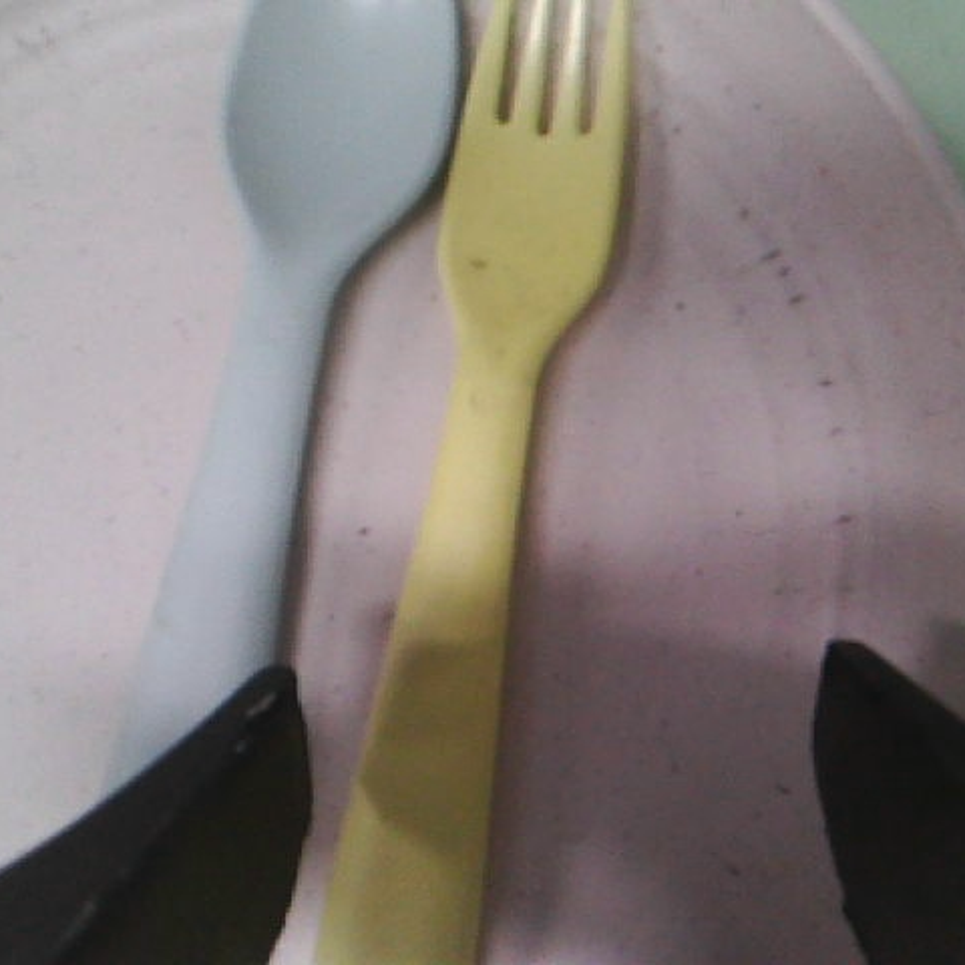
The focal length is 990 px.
**Would lining up on the plate at pixel (x=785, y=463) mean heading right? Reply YES or NO.**
YES

**Is the plate at pixel (x=785, y=463) still farther away than 1 inch along the line the tool tip is pointing? Reply YES or NO.**
YES

**Looking at the image, is the spoon at pixel (x=342, y=89) situated on the gripper's left or right? Tell me briefly.**
Going by the photo, left.

**would 4 inches of forward travel leave the gripper short of the spoon at pixel (x=342, y=89)
Reply YES or NO.**
NO

**What vertical correction in the tool frame aligns the tool tip with the plate at pixel (x=785, y=463) in inches? Answer in a sentence.**
Shift 0.7 inches up to line up.

